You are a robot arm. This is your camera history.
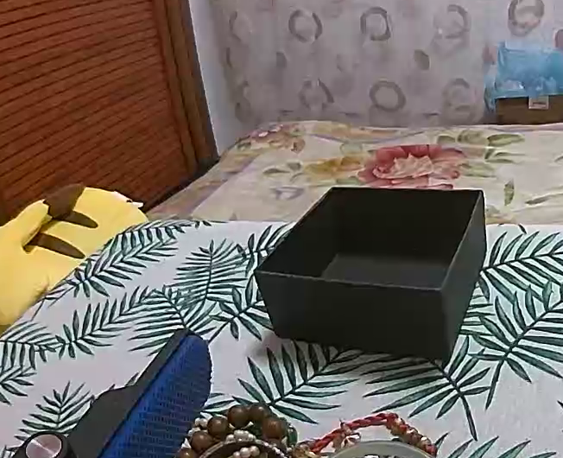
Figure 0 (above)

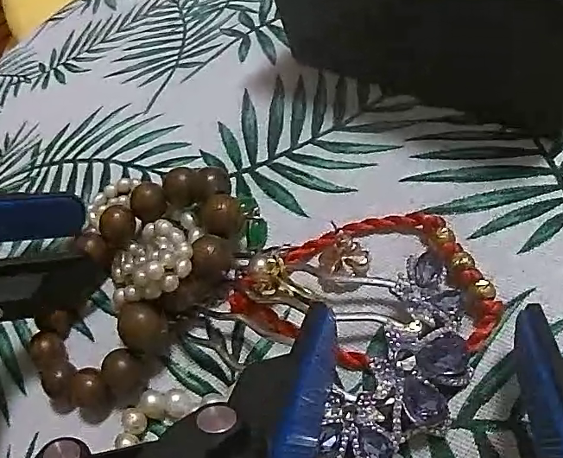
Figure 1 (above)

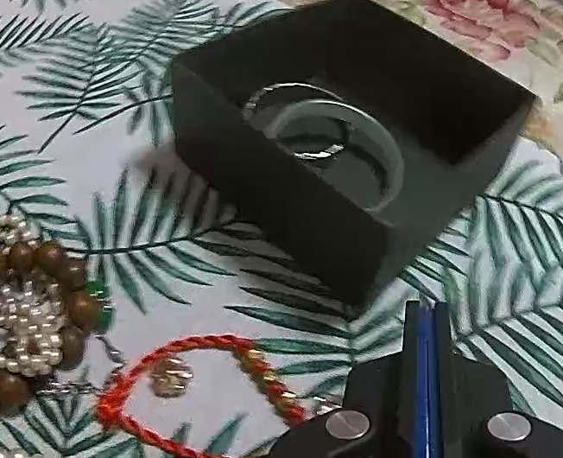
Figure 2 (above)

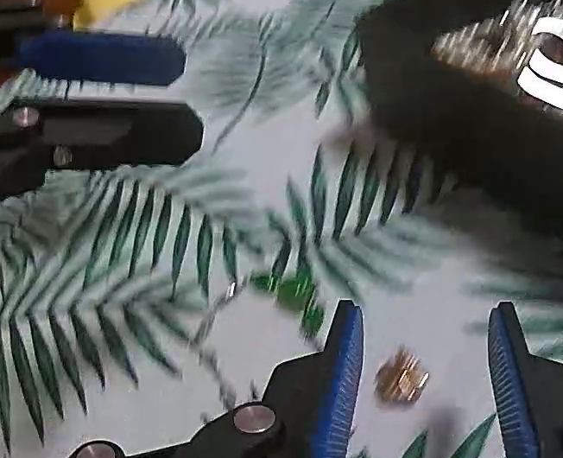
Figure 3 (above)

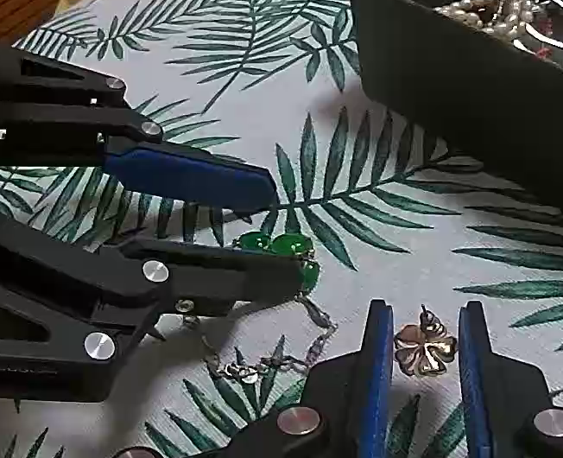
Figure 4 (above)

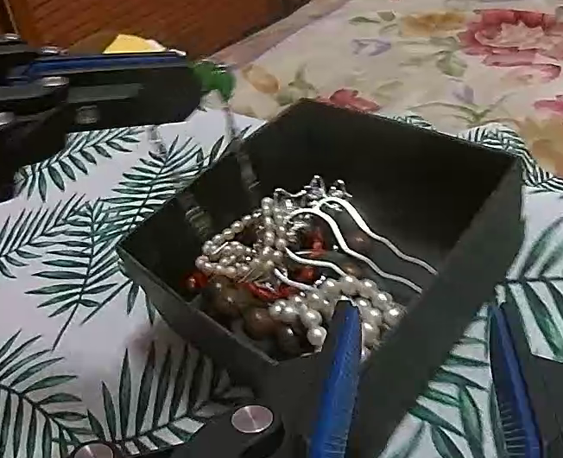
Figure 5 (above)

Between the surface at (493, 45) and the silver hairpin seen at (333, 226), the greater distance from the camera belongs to the surface at (493, 45).
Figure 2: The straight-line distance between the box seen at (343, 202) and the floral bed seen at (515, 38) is 1.02 meters.
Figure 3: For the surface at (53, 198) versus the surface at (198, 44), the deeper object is the surface at (198, 44).
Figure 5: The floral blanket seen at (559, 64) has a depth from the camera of 0.88 meters.
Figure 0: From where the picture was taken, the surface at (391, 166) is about 1.34 meters away.
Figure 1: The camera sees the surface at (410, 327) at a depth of 0.13 meters.
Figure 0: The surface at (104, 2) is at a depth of 1.20 meters.
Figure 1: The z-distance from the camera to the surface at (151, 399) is 0.14 meters.
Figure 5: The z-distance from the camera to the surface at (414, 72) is 0.96 meters.
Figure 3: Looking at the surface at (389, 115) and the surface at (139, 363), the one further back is the surface at (389, 115).
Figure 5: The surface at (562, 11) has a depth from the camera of 1.02 meters.
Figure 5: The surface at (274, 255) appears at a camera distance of 0.23 meters.
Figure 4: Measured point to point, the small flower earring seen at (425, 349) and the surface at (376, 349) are 0.03 meters apart.
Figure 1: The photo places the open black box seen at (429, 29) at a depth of 0.16 meters.
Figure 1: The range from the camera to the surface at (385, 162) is 0.18 meters.
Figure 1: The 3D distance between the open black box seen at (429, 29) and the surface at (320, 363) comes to 0.11 meters.
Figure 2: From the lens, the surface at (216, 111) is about 0.21 meters away.
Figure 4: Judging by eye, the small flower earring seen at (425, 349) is 0.13 meters from the camera.
